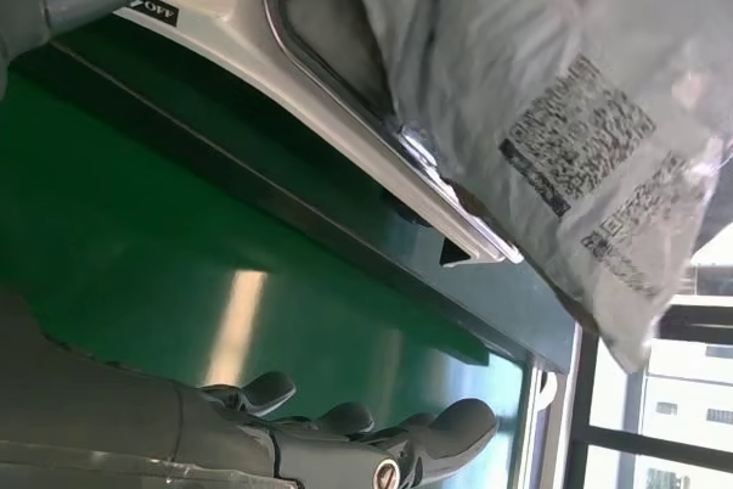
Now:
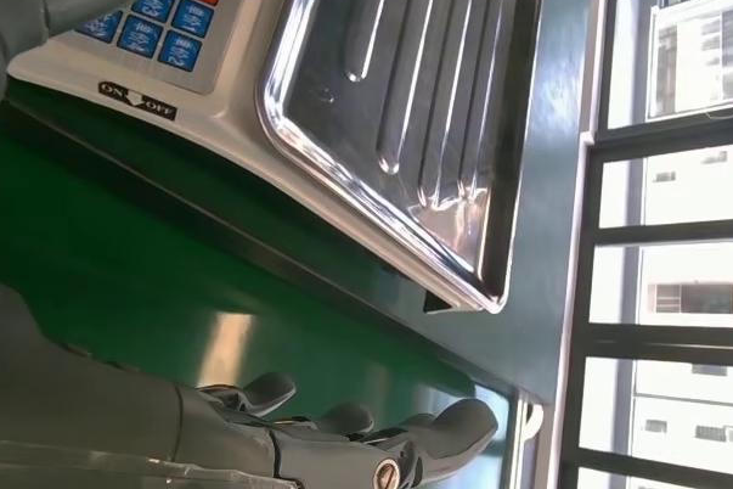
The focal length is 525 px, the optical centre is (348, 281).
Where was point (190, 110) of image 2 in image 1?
[192, 12]
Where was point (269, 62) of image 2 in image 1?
out of view
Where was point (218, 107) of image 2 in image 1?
[223, 9]
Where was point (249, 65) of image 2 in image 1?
out of view
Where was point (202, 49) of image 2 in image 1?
out of view
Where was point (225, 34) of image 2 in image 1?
out of view
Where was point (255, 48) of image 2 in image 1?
out of view
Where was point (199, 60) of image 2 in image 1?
out of view
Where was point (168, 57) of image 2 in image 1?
out of view
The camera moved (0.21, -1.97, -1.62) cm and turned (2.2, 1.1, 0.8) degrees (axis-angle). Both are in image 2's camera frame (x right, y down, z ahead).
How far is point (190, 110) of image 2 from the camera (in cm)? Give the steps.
Same point in image 1: (192, 12)
Lens distortion: small
Without the rotation = (192, 12) rotated by (-2.2, -1.1, -0.8) degrees = (180, 38)
Parallax in y = 38 - 110 = -72 px
Pixels from centre = 38 - 281 = -243 px
Depth = (focal length * move down - pixels from centre * move ahead) / parallax = (525 * (-1.97) - (-243) * (-1.62)) / (-72) = (-1034.25 - 393.66) / (-72) = -1427.91 / (-72) = 19.8 cm
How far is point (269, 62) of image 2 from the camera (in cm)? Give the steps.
Same point in image 1: out of view, so can't triangulate
Estimated depth ~ 20.1 cm
